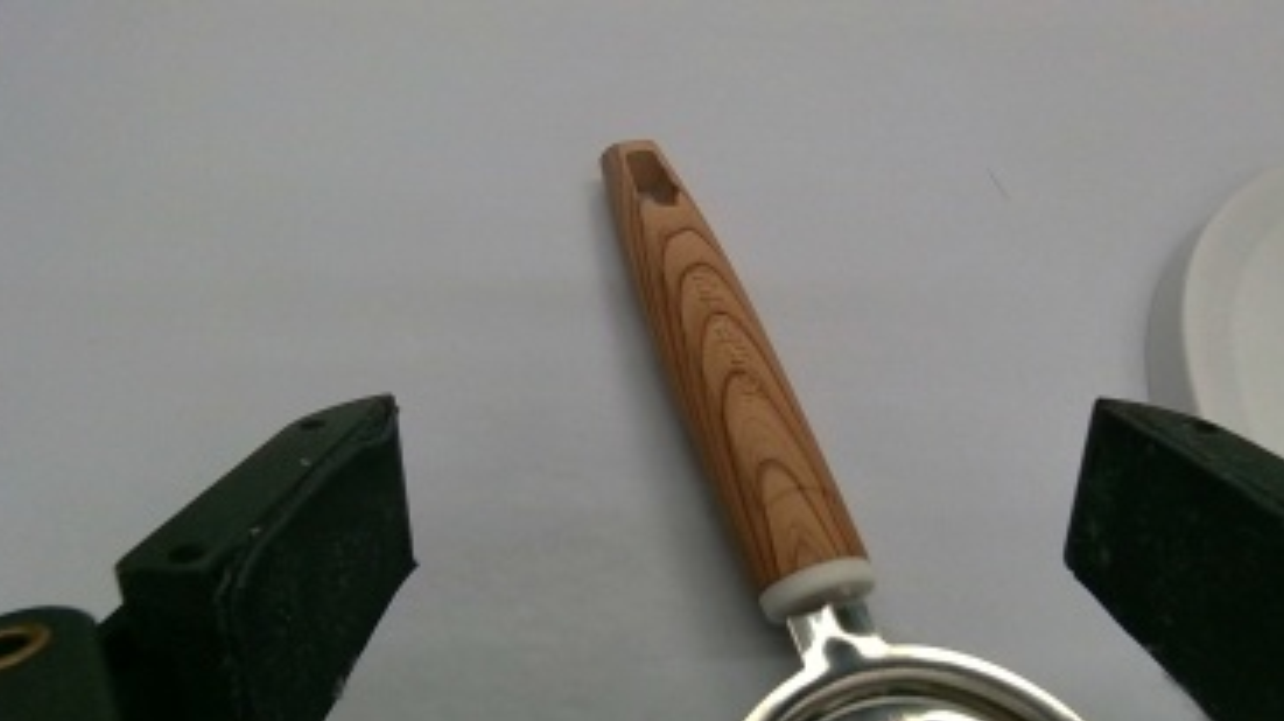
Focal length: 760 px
**Any idea how wide the tapered wooden utensil handle at (x=729, y=386) is? In mm, please. Just the number.**
20

**What is the distance between the camera and the tapered wooden utensil handle at (x=729, y=386)? In mm, please. Just the number.**
142

